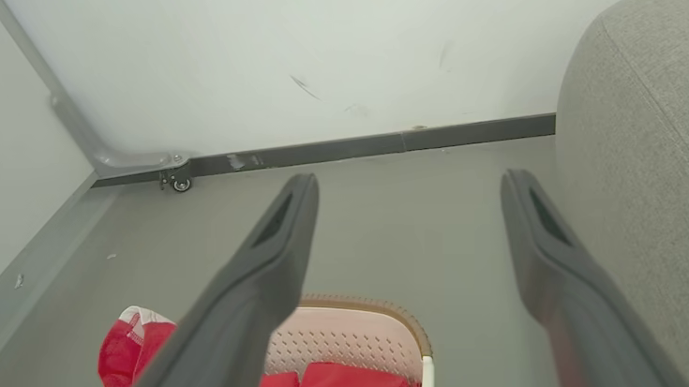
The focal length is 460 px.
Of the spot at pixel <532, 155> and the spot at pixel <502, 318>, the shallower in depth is the spot at pixel <502, 318>.
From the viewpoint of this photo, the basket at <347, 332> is 525 millimetres away.
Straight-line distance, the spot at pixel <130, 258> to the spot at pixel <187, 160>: 228 millimetres.
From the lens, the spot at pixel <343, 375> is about 481 millimetres away.
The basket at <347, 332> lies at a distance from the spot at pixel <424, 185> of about 387 millimetres.
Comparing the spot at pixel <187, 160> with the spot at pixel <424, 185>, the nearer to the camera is the spot at pixel <424, 185>.
